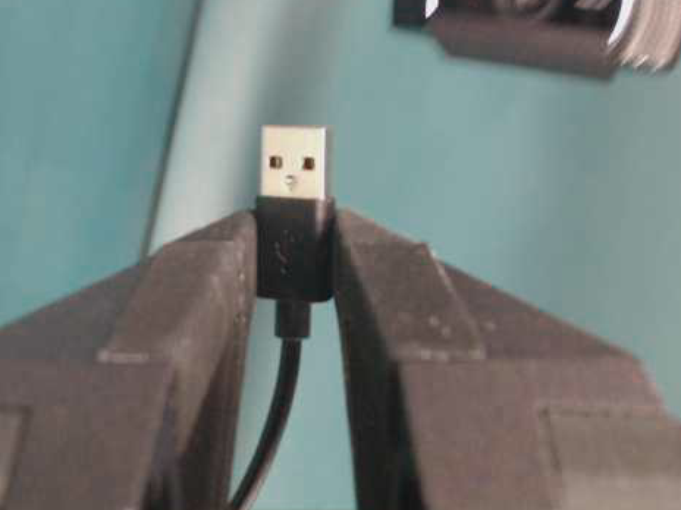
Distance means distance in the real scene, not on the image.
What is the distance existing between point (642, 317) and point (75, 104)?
321mm

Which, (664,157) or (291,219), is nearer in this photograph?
(291,219)

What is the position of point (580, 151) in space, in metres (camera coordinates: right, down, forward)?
(0.130, -0.056, 0.523)

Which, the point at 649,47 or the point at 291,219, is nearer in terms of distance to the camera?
the point at 291,219

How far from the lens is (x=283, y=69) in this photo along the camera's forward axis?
0.494 meters

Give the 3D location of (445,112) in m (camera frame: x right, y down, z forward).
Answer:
(0.056, -0.077, 0.514)

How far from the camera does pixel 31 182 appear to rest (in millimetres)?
419

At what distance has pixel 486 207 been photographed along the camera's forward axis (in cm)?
52.3

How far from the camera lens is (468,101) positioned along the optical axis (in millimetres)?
515

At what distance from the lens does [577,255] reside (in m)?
0.529

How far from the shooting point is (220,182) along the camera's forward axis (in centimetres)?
50.0

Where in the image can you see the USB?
[297, 169]

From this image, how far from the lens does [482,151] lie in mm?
519

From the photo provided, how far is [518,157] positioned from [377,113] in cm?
8.1

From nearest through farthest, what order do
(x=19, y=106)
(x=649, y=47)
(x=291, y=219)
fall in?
(x=291, y=219)
(x=649, y=47)
(x=19, y=106)

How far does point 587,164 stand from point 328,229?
0.397m

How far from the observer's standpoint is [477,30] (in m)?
0.237
